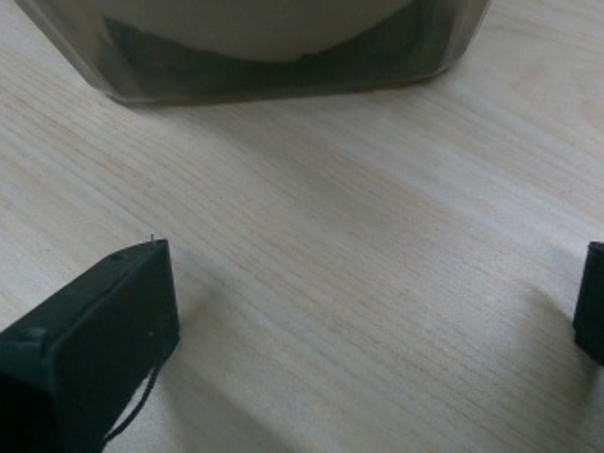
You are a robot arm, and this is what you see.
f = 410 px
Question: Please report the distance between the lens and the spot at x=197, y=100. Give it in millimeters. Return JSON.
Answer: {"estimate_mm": 133}

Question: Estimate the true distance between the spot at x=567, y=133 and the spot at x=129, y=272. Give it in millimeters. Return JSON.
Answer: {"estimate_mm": 123}

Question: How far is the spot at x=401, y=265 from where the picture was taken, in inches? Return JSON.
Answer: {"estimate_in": 4.1}

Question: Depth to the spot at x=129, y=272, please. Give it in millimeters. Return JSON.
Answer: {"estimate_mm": 71}

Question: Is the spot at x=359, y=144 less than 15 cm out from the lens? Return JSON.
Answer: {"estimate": true}

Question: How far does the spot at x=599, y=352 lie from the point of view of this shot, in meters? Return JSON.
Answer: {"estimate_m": 0.073}

